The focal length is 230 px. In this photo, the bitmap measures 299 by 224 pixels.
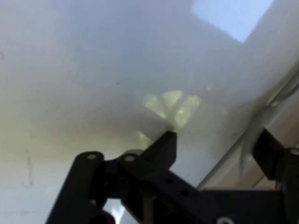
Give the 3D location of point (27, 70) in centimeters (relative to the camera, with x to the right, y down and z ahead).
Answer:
(-5.8, -2.0, 11.5)

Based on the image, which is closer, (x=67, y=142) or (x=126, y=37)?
(x=126, y=37)

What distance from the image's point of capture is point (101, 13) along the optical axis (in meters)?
0.105

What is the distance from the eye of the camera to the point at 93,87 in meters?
0.124

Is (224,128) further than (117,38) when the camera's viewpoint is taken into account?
Yes

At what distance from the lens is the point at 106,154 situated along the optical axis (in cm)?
15.1

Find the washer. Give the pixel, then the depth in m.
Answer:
(60,109), 0.129 m

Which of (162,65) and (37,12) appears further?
(162,65)

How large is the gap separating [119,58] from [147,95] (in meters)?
0.026

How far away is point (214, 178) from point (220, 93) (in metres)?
0.076

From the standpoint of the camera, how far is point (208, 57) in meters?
0.124

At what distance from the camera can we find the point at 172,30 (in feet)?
0.373

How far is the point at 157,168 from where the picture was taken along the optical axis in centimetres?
10.5

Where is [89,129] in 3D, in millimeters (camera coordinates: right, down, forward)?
(-35, 10, 139)

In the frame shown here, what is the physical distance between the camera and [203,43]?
0.392ft

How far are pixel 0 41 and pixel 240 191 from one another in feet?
0.403

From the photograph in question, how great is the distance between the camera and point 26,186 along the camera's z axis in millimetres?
156

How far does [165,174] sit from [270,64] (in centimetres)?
9.3
